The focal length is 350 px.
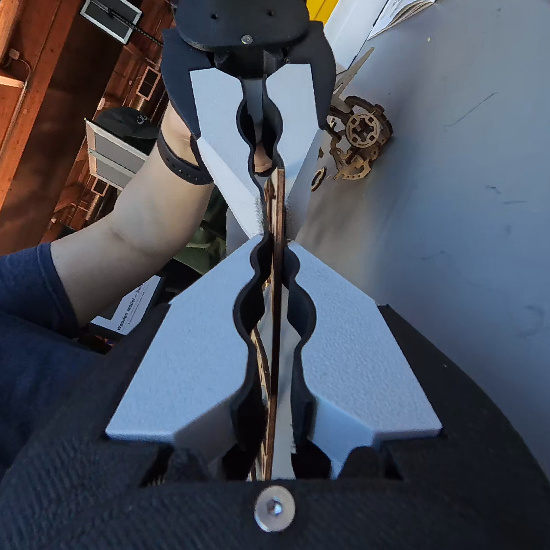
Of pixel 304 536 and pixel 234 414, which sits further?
pixel 234 414

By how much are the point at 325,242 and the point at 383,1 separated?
1.168 feet

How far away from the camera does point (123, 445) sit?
64mm

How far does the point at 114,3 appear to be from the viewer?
222.4 centimetres

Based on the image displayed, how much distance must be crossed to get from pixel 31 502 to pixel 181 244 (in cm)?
41.2

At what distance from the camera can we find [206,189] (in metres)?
0.37

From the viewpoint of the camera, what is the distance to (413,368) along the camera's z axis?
77 millimetres

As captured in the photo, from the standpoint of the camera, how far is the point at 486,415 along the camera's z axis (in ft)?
0.22

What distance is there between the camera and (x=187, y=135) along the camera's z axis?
0.855 feet

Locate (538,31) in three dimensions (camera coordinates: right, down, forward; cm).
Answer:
(12.2, -11.3, 15.5)

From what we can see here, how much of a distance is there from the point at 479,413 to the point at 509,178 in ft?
0.35

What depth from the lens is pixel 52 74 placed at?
4478 millimetres

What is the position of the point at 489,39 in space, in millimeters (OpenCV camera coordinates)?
(119, -132, 187)

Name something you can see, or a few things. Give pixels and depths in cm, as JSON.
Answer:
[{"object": "partly built wooden model", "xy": [358, 140], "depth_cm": 21.9}, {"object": "sheet", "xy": [276, 211], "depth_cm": 13.5}]

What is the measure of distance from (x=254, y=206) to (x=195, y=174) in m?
0.19

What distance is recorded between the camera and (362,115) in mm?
215
